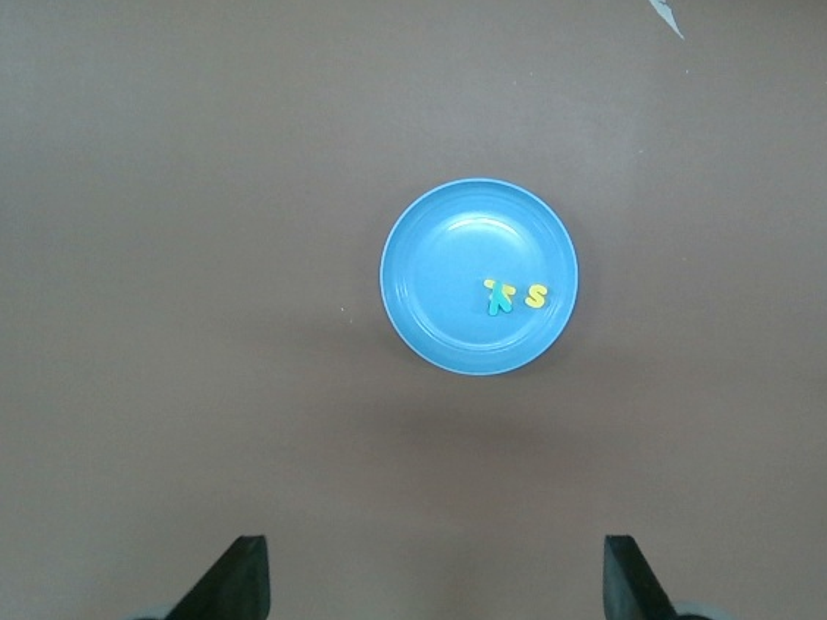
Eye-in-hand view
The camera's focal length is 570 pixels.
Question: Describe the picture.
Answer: Seen from above, a blue plate with small yellow and teal letter-shaped pieces sits on a plain brown surface, with dark gripper tips at the bottom.

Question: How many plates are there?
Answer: Just one.

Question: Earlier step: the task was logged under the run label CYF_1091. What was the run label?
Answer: The run label was CYF_1091.

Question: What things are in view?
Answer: A round plate holding a few small letter-shaped pieces, a brown surface, and two dark gripper fingers at the bottom edge.

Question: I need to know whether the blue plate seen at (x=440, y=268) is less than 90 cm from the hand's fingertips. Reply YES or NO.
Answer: YES.

